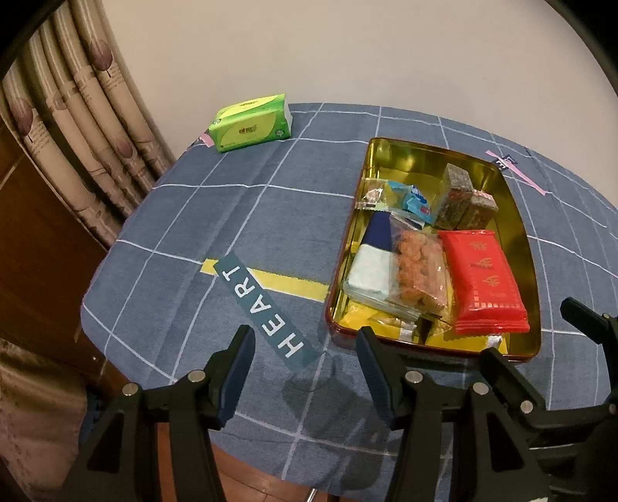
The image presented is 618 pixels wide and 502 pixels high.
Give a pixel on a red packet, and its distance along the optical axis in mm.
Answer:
[486, 282], 133 mm

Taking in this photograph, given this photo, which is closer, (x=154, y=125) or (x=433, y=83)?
(x=433, y=83)

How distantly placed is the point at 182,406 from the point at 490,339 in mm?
184

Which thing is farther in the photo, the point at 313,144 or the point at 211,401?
the point at 313,144

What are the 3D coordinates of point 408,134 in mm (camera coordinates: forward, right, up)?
(331, 178, 226)

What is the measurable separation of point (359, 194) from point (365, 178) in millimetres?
40

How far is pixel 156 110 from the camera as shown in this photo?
54.2 cm

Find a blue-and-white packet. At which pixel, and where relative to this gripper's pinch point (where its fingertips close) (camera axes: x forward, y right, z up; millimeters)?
(370,267), offset (44, 50, 35)

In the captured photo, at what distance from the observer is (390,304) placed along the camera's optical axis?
0.504ft

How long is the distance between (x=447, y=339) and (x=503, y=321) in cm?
4.4

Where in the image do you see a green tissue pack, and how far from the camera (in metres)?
(251,124), 0.331 metres

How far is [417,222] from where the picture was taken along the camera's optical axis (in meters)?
0.221

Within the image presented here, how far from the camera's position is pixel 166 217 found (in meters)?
0.306

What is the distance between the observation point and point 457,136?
0.320m

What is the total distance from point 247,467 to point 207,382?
14.0 cm

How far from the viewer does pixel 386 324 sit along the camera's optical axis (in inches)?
6.42

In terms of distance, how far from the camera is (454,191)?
0.597 feet

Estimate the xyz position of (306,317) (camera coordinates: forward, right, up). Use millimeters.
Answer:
(200, 2, -43)

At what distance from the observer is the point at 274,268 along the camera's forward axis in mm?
229

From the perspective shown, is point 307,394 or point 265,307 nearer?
point 307,394

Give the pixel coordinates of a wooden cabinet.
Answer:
(34, 239)

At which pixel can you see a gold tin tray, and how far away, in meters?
(409, 155), 0.252 meters
